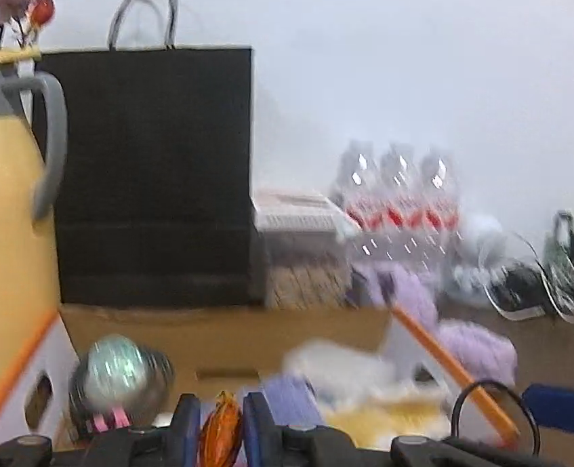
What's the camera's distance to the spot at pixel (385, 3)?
66.6cm
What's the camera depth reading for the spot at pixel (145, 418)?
36.3cm
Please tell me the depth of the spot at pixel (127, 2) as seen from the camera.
58.8cm
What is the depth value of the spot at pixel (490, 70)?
72.3cm
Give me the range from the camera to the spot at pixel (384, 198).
68.8cm
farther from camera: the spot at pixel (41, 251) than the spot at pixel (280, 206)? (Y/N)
N
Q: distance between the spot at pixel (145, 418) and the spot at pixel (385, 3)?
61.7cm
